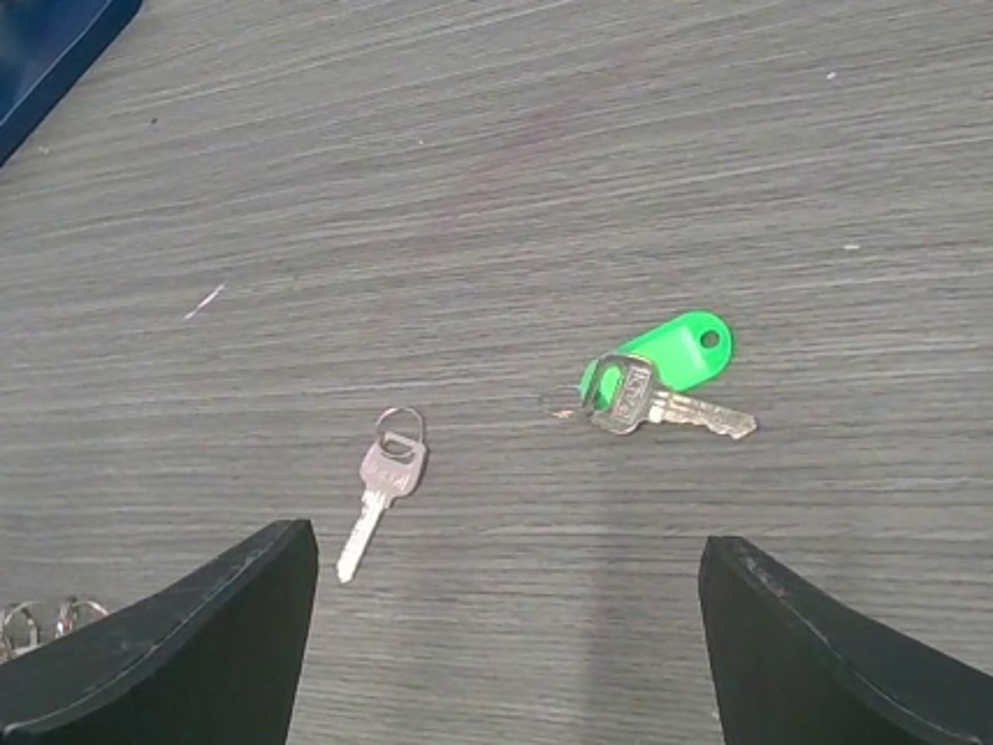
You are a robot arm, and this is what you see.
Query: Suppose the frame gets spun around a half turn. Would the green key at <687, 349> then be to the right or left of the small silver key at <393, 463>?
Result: Left.
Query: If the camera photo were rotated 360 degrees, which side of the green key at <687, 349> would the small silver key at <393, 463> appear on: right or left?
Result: Left.
